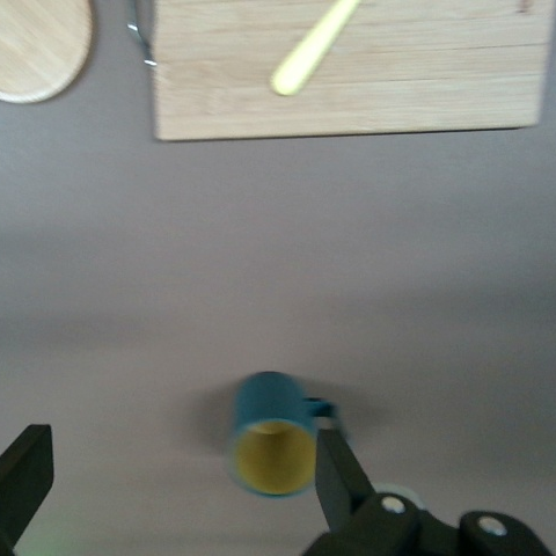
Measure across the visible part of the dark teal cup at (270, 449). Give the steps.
Physical size ≈ 11.4 cm
Edges: (257, 493), (292, 379)
Size in the image = √((292 − 257)² + (493 − 379)²) = 119 px
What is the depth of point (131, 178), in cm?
43.3
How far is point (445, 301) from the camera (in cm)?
44.4
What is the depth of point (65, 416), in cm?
50.4
